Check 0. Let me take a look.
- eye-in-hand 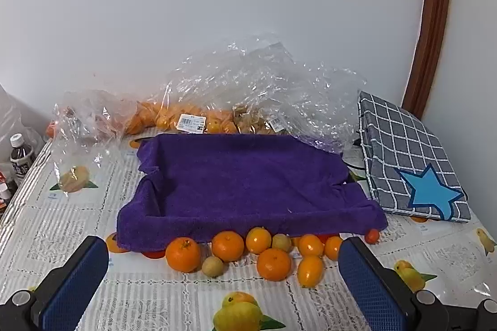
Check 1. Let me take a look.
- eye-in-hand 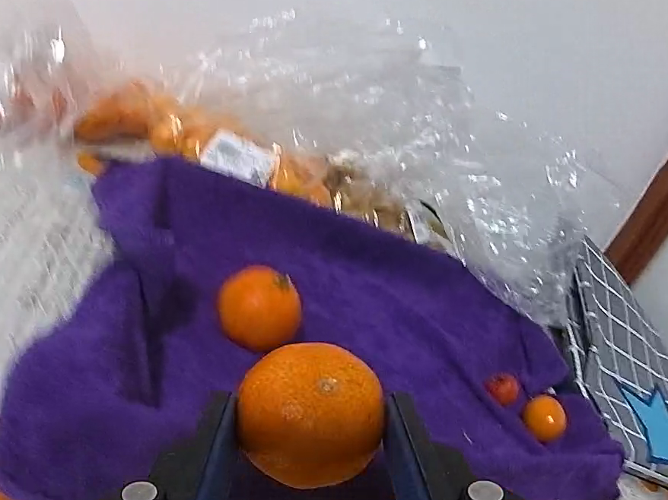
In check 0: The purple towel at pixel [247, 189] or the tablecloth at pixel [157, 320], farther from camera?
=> purple towel
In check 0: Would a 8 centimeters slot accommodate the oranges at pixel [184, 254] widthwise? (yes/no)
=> Yes
